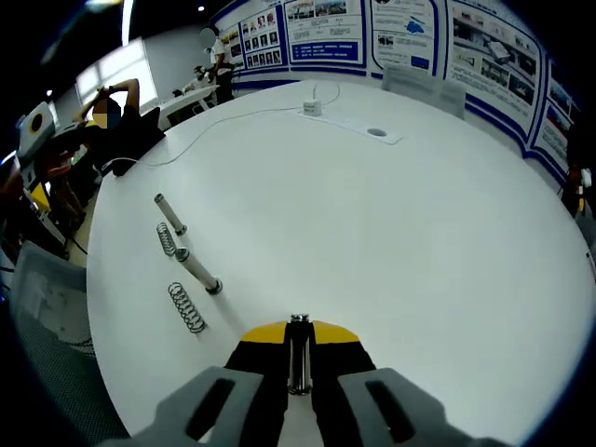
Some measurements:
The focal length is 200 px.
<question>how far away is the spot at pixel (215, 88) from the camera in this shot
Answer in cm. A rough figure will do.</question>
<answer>about 156 cm</answer>
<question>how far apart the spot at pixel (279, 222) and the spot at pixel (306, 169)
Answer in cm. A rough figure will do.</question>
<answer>about 10 cm</answer>
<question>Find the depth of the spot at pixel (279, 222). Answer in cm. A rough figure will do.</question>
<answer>about 21 cm</answer>
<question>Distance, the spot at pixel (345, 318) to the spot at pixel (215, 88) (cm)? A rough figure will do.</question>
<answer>about 235 cm</answer>
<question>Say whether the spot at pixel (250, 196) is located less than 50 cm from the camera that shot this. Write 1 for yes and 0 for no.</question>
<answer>1</answer>
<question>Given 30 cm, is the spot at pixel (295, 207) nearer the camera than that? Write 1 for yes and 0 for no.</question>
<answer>1</answer>
